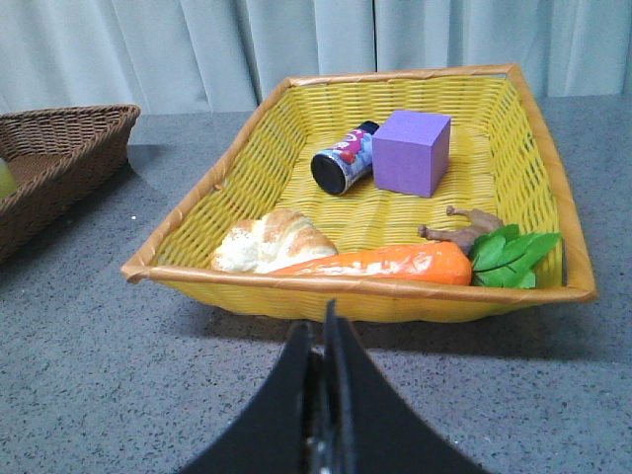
Estimate where the carrot is relative to the camera in 3D, returning x, y, z in centimetres with axes x right, y down, z forward.
=> [7.7, 2.2, 29.9]
